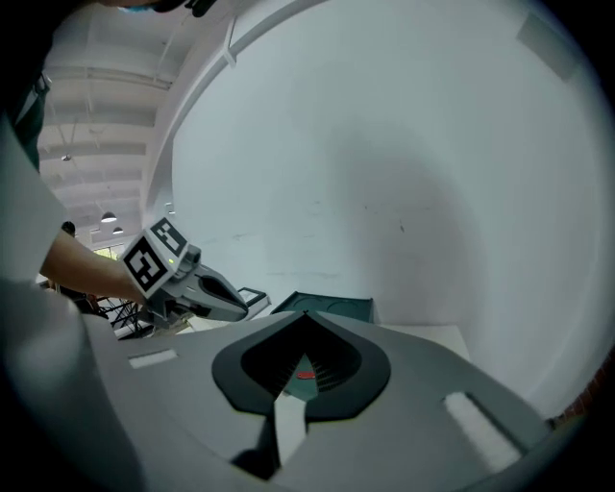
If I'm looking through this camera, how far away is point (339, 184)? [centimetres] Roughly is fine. approximately 34 cm
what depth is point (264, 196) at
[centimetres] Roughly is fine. approximately 46 cm
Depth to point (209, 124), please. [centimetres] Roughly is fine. approximately 56 cm
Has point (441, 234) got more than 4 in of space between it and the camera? yes
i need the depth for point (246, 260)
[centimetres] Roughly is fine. approximately 57 cm
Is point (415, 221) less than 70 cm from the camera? yes
